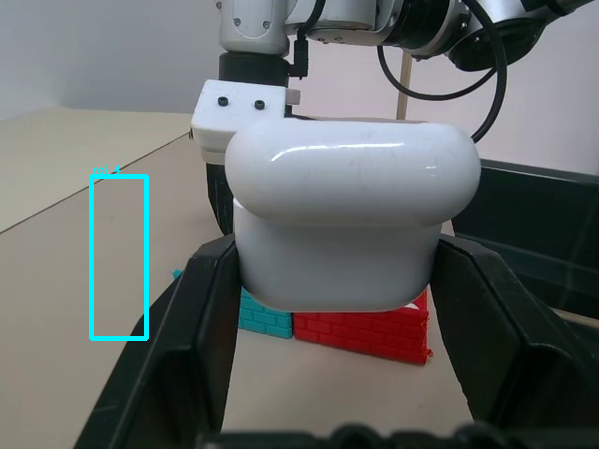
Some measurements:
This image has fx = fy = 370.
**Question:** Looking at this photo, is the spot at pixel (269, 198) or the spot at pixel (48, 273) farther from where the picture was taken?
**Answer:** The spot at pixel (48, 273).

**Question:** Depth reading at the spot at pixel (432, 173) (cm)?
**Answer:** 6.9 centimeters.

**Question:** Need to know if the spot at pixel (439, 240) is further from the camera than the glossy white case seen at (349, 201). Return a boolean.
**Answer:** True

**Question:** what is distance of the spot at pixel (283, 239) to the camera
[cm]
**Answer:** 8.4 centimeters.

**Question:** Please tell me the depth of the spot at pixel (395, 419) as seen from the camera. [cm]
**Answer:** 15.9 centimeters.

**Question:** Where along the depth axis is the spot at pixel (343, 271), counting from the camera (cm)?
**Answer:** 8.8 centimeters.

